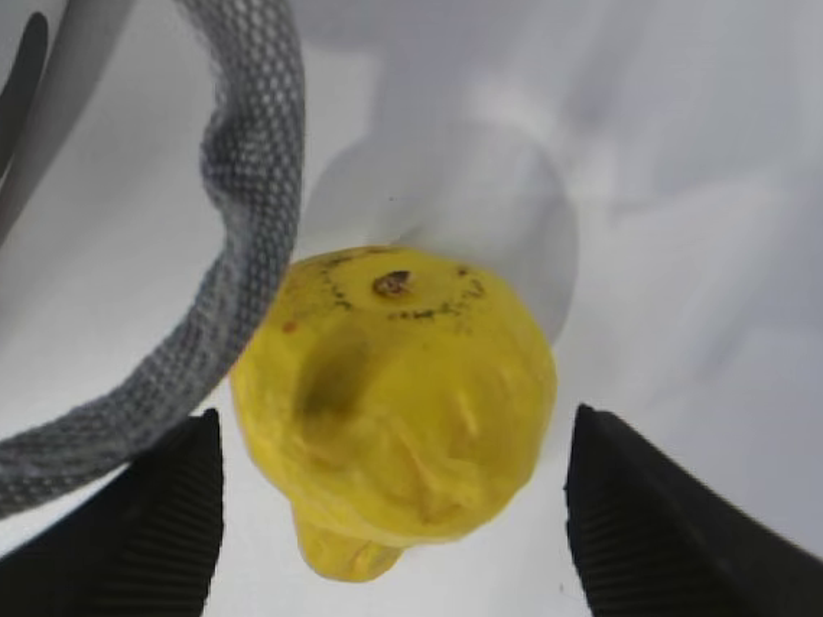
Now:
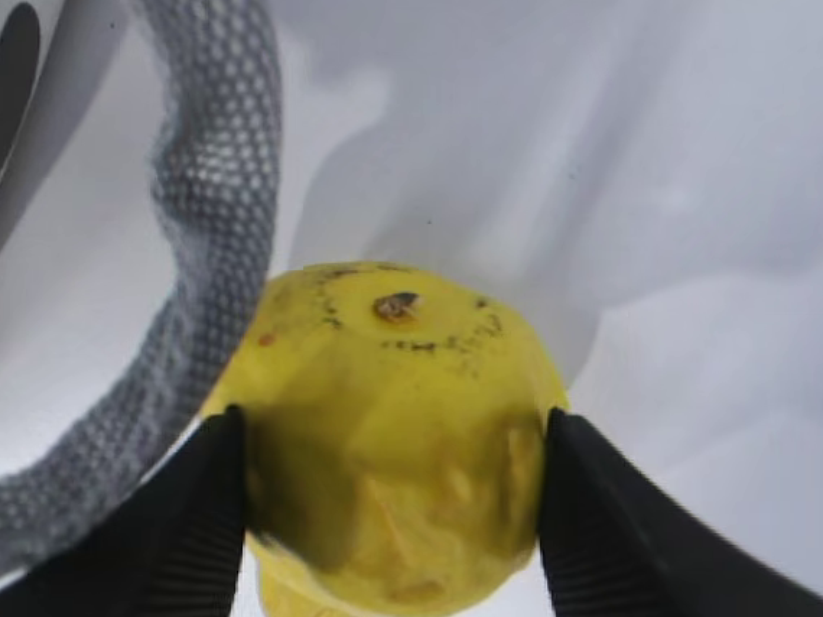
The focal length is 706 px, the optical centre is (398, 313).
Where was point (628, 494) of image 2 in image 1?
on the gripper
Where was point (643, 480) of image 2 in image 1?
on the gripper
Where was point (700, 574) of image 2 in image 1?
on the gripper
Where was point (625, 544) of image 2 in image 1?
on the gripper
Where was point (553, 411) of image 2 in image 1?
on the gripper
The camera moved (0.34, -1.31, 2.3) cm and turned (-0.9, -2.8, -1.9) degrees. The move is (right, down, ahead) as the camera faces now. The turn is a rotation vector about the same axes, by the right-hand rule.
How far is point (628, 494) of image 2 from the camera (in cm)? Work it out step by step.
Same point in image 1: it moves with the camera, so can't triangulate
Depth ≈ 9.0 cm
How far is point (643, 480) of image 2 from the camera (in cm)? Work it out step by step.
Same point in image 1: it moves with the camera, so can't triangulate
Depth ≈ 9.3 cm
